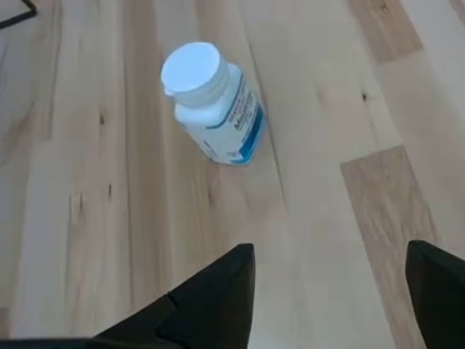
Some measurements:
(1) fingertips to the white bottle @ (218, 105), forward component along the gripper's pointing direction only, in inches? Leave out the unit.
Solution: 6
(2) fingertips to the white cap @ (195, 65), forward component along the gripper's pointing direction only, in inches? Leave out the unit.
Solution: 6
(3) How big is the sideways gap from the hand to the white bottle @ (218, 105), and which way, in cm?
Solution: left: 6
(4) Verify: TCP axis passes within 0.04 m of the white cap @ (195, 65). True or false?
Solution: false
